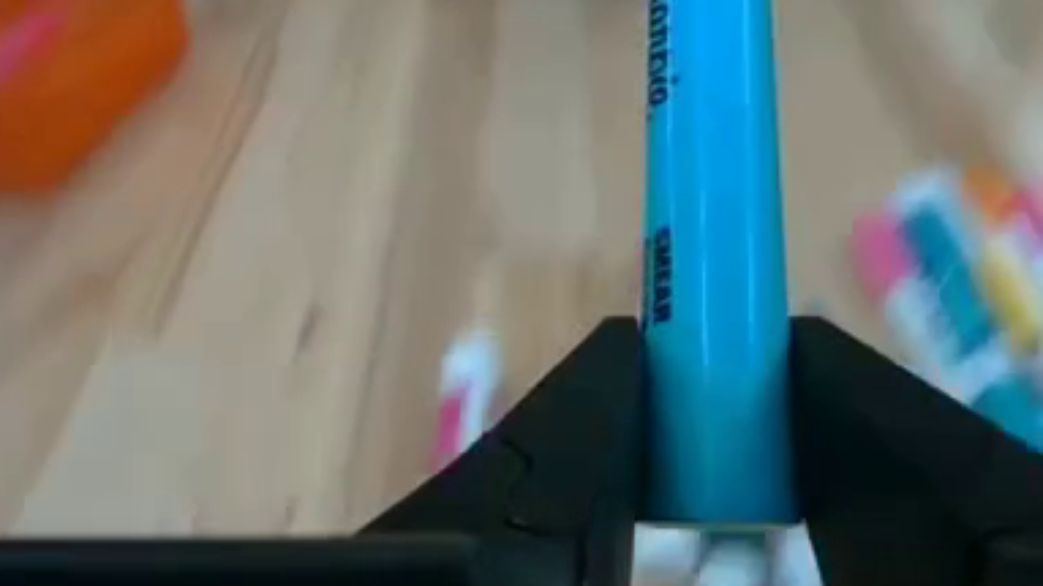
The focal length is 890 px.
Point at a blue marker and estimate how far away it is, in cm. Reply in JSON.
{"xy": [717, 320], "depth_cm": 9.9}
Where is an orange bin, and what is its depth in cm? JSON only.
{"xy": [44, 55], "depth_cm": 36.5}
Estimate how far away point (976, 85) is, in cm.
41.2
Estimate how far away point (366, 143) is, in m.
0.39
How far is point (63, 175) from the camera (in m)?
0.38
